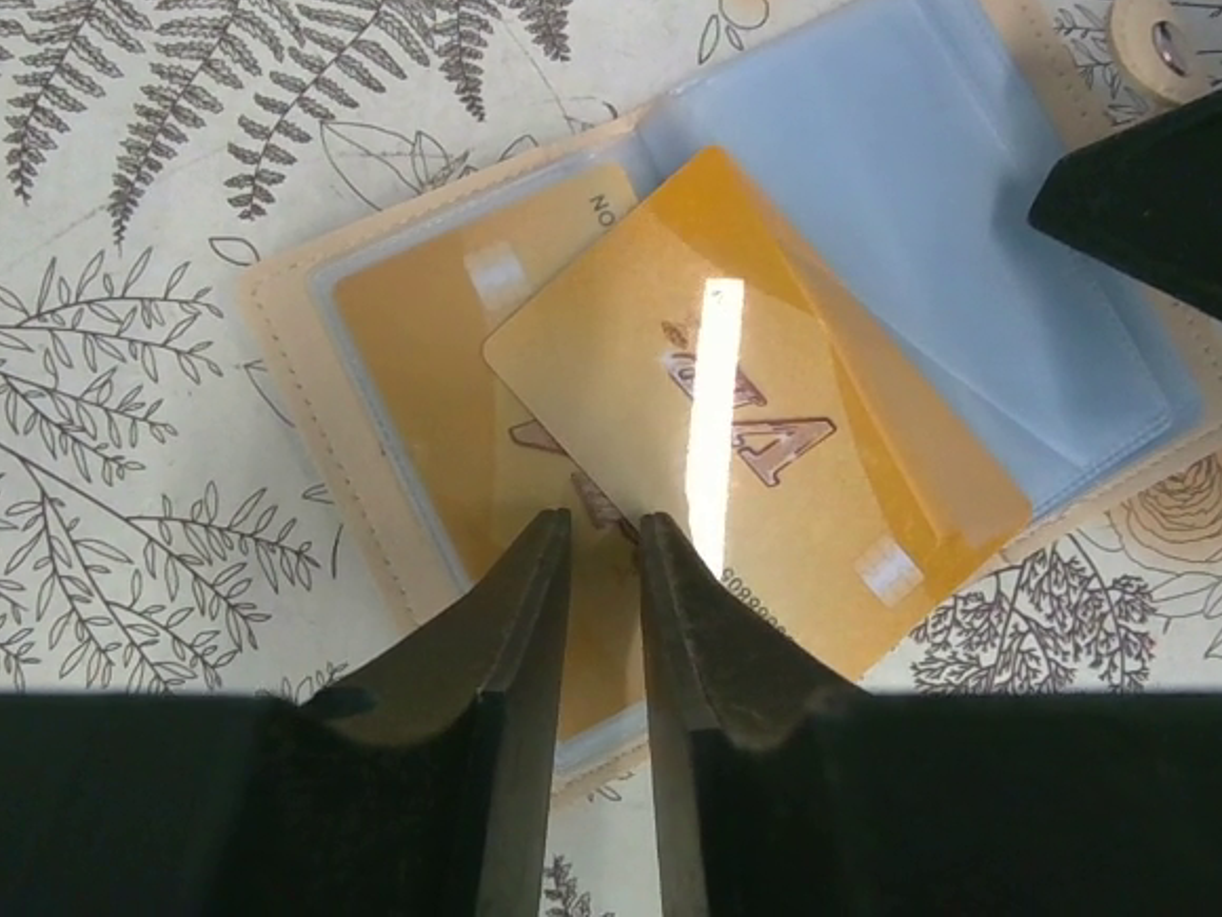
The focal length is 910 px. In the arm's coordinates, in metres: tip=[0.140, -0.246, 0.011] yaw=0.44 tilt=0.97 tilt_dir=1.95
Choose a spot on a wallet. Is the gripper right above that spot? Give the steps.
Wallet: at (896, 116)
Where the gripper would land: (605, 533)
Error right in the picture ≈ 0.055 m
Error up in the picture ≈ 0.076 m
Picture right, in the arm's axes = (cos(yaw), sin(yaw)) = (cos(0.44), sin(0.44)) = (0.905, 0.426)
Picture up, in the arm's axes = (-sin(yaw), cos(yaw)) = (-0.426, 0.905)
Move = error right × picture right + error up × picture up = 0.055 × (0.905, 0.426) + 0.076 × (-0.426, 0.905) = (0.017, 0.092) m
Goal = tip + move = (0.140, -0.246) + (0.017, 0.092) = (0.157, -0.154) m
Distance to move = √(0.017² + 0.092²) = 0.094 m
Lined up (within 0.02 m)? 0.094 ≥ 0.02, so no
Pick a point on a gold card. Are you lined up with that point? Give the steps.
Gold card: at (698, 359)
Where the gripper would land: (605, 533)
Error right in the picture ≈ 0.016 m
Error up in the picture ≈ 0.029 m
Picture right, in the arm's axes = (cos(yaw), sin(yaw)) = (cos(0.44), sin(0.44)) = (0.905, 0.426)
Picture up, in the arm's axes = (-sin(yaw), cos(yaw)) = (-0.426, 0.905)
Move = error right × picture right + error up × picture up = 0.016 × (0.905, 0.426) + 0.029 × (-0.426, 0.905) = (0.002, 0.033) m
Goal = tip + move = (0.140, -0.246) + (0.002, 0.033) = (0.142, -0.213) m
Distance to move = √(0.002² + 0.033²) = 0.033 m
Lined up (within 0.02 m)? 0.033 ≥ 0.02, so no
